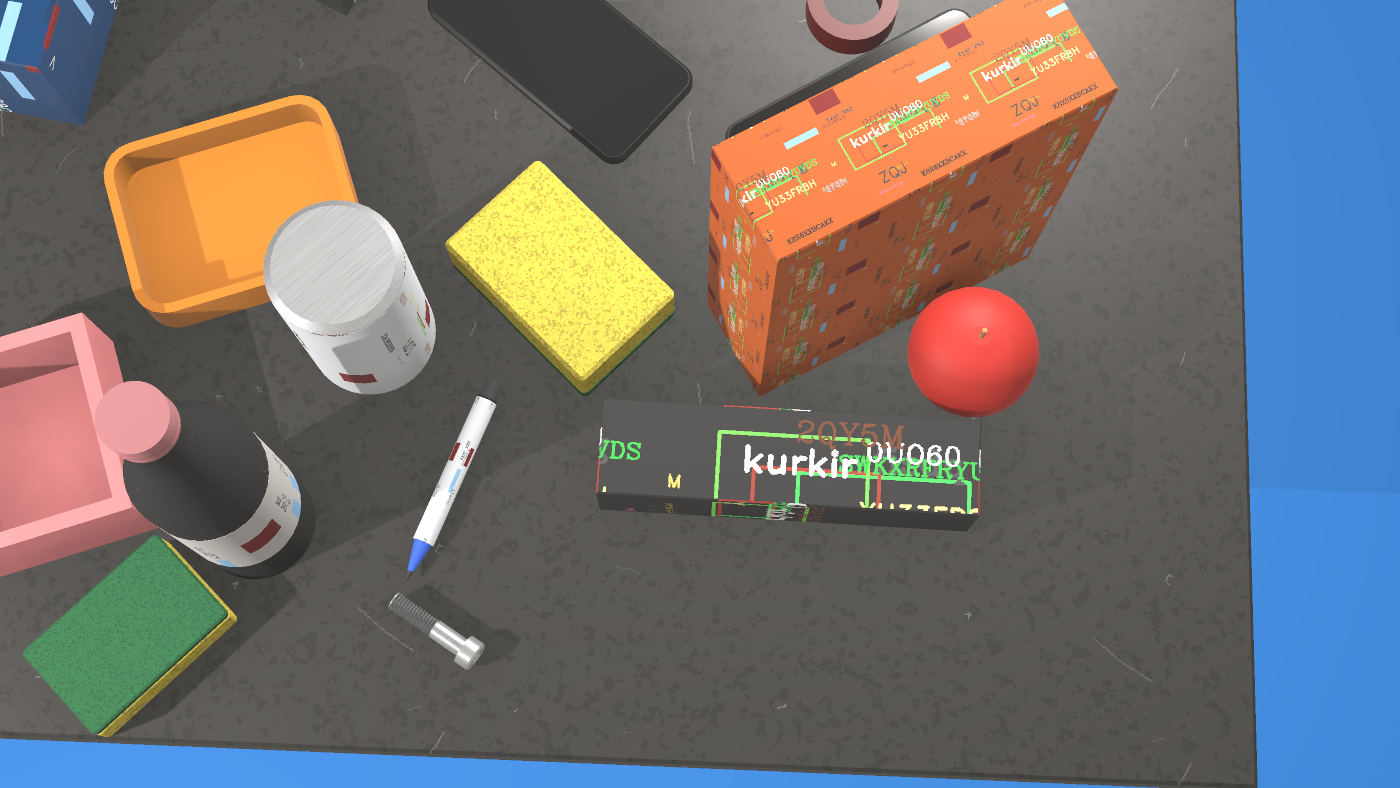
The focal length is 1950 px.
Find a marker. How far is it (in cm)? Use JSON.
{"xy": [454, 471], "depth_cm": 99.8}
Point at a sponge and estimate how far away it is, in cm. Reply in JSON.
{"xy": [561, 277], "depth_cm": 99.9}
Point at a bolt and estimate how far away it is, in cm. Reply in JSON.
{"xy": [439, 631], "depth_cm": 97.7}
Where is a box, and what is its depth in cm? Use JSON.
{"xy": [789, 464], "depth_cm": 96.5}
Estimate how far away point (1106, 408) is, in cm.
101.9
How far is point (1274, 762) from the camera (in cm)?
170.2
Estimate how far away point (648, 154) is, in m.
1.052
